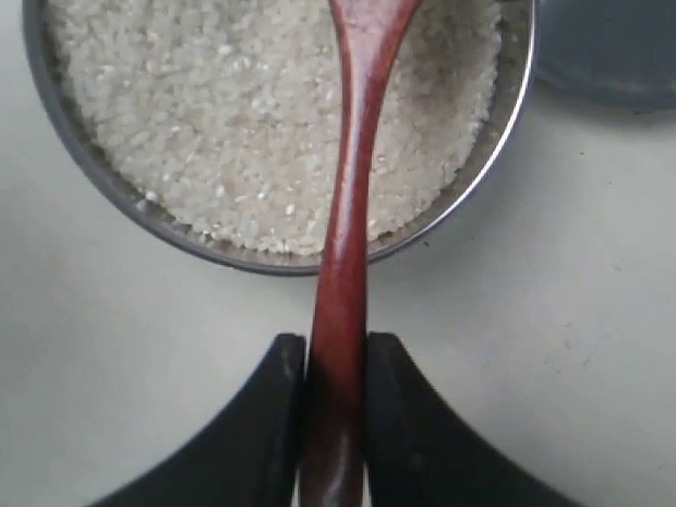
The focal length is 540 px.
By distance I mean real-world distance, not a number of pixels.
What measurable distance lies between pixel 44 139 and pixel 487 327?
19.6 centimetres

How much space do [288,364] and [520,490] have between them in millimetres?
47

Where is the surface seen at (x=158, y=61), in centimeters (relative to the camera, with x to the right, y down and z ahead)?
(-4.9, -5.3, 14.7)

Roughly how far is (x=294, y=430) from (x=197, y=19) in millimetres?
116

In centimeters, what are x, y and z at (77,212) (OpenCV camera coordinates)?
(-10.0, -1.6, 20.7)

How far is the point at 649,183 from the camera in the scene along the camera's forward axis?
0.781 feet

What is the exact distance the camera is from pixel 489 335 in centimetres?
24.2

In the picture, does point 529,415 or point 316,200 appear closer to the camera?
point 316,200

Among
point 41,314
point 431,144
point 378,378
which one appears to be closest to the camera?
point 378,378

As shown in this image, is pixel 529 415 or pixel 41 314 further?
pixel 529 415

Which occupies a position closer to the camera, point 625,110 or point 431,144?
point 431,144

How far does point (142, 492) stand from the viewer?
0.063 meters

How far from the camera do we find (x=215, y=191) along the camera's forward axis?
0.157 meters

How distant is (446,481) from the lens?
67mm

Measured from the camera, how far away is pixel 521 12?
155mm

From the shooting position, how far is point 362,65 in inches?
4.36

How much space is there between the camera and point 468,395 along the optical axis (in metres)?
0.247

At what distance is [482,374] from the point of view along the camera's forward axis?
246 mm

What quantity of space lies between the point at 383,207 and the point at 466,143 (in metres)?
0.033

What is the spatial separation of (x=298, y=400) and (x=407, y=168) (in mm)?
90

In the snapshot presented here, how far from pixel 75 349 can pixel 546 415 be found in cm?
20.8

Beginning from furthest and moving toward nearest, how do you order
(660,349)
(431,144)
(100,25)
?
(660,349), (431,144), (100,25)

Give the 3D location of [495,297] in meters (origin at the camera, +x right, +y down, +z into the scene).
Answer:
(0.070, 0.019, 0.239)
